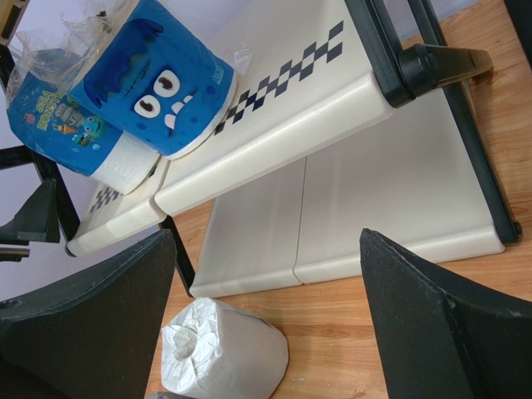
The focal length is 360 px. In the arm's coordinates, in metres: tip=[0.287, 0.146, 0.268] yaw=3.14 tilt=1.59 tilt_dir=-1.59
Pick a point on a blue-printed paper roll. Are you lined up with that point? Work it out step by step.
Blue-printed paper roll: at (154, 85)
Spot straight below the gripper: (472, 361)
Offset right in the image ~ -0.081 m
Offset up in the image ~ 0.163 m
Image right, in the arm's axes = (cos(yaw), sin(yaw)) = (cos(3.14), sin(3.14)) = (-1.000, 0.002)
Image up, in the arm's axes = (-sin(yaw), cos(yaw)) = (-0.002, -1.000)
Move = offset right * image right + offset up * image up = -0.081 * (-1.000, 0.002) + 0.163 * (-0.002, -1.000) = (0.081, -0.163) m
New position = tip + move = (0.287, 0.146) + (0.081, -0.163) = (0.368, -0.017) m
Length of the move = sqrt(0.081**2 + (-0.163)**2) = 0.182 m
Lined up (within 0.02 m)? 0.182 >= 0.02, so no
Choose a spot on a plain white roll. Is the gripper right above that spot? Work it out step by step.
Plain white roll: at (124, 169)
Spot straight below the gripper: (472, 361)
Offset right in the image ~ -0.194 m
Offset up in the image ~ 0.176 m
Image right, in the arm's axes = (cos(yaw), sin(yaw)) = (cos(3.14), sin(3.14)) = (-1.000, 0.002)
Image up, in the arm's axes = (-sin(yaw), cos(yaw)) = (-0.002, -1.000)
Move = offset right * image right + offset up * image up = -0.194 * (-1.000, 0.002) + 0.176 * (-0.002, -1.000) = (0.194, -0.176) m
New position = tip + move = (0.287, 0.146) + (0.194, -0.176) = (0.481, -0.030) m
Length of the move = sqrt(0.194**2 + (-0.176)**2) = 0.262 m
Lined up (within 0.02 m)? 0.262 >= 0.02, so no
